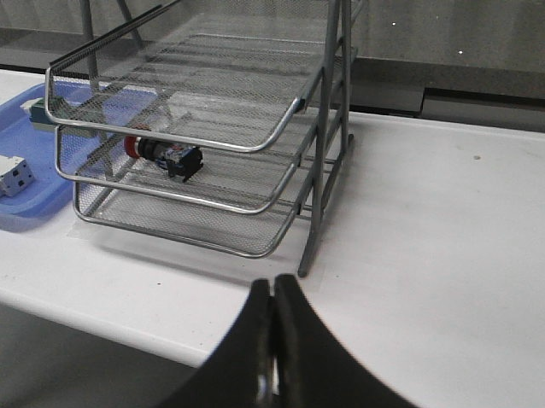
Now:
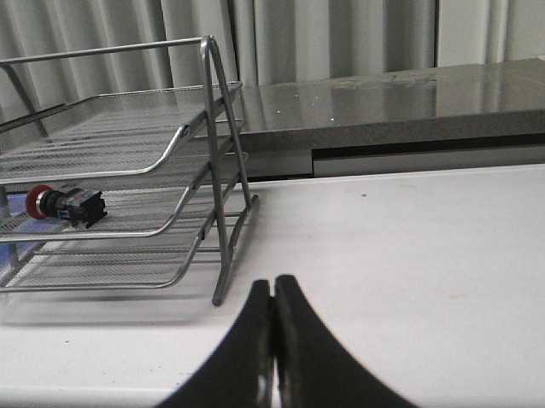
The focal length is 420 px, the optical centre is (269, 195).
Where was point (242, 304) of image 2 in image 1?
[327, 281]
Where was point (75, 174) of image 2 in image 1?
[178, 137]
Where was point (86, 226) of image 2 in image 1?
[183, 180]
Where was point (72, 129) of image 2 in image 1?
[168, 40]
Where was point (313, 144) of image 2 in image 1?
[429, 82]
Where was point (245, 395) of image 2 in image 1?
on the gripper
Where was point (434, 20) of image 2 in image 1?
out of view
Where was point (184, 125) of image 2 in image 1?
[300, 99]
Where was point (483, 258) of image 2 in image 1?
out of view
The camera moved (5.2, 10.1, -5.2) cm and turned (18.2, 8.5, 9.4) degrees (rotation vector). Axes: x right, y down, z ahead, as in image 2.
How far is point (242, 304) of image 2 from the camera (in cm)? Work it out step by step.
Same point in image 1: (327, 281)
Lens distortion: small
Without the rotation = (327, 281) rotated by (-18.2, -8.5, -9.4) degrees = (294, 425)
Disparity in y = 425 - 304 = 121 px
Pixels from centre = 425 - 195 = 230 px
Depth = (focal length * move down - pixels from centre * move ahead) / disparity = (420 * 10.1 - 230 * (-5.2)) / 121 = (4242 - (-1196)) / 121 = 5438 / 121 = 44.9 cm
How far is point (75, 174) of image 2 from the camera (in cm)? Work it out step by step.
Same point in image 1: (178, 137)
Lens distortion: small
Without the rotation = (178, 137) rotated by (-18.2, -8.5, -9.4) degrees = (111, 294)
Disparity in y = 294 - 174 = 120 px
Pixels from centre = 294 - 195 = 99 px
Depth = (focal length * move down - pixels from centre * move ahead) / disparity = (420 * 10.1 - 99 * (-5.2)) / 120 = (4242 - (-514.8)) / 120 = 4756.8 / 120 = 39.6 cm
